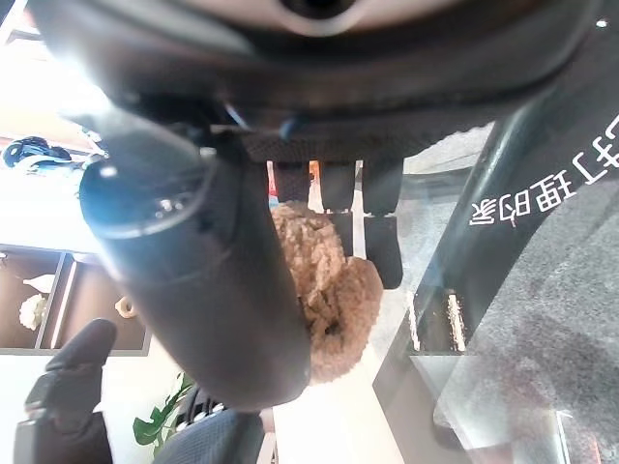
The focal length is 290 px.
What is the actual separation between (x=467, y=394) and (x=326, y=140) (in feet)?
1.073

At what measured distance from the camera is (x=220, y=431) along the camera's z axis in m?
0.166

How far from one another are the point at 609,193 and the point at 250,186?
0.831 feet

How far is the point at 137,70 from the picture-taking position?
0.044 metres

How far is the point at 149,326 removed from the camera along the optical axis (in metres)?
0.060

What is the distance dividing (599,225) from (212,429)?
0.284 m

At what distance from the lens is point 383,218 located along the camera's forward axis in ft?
0.421

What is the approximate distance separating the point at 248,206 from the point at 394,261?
0.089 meters

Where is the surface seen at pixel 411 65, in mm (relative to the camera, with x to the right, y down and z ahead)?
(16, -28, 46)

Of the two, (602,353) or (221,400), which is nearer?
(221,400)

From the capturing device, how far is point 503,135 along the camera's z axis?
27.1 cm

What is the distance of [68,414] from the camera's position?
162 mm

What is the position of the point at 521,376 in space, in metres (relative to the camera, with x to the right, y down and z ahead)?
(0.176, 0.111, 0.241)

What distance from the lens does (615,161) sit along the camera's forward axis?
189mm

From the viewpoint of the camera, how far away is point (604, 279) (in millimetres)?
193

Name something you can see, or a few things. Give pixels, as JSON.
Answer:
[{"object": "cloth", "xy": [327, 289]}]

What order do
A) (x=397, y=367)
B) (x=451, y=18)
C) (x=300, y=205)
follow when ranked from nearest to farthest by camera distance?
1. (x=451, y=18)
2. (x=300, y=205)
3. (x=397, y=367)

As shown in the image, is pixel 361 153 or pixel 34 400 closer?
pixel 361 153
